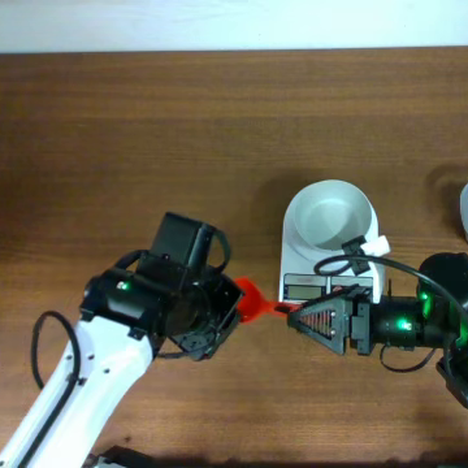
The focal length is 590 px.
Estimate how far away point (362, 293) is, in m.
0.674
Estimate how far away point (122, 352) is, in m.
0.498
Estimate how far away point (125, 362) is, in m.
0.498
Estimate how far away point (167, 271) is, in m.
0.592
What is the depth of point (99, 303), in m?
0.525
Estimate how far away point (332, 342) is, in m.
0.665
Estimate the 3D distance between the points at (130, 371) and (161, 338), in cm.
5.3
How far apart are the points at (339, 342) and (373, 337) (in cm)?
4.2
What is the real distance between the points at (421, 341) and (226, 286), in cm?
23.3
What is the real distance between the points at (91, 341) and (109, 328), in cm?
1.8
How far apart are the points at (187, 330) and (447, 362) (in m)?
0.280
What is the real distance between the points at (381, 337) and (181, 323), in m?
0.231
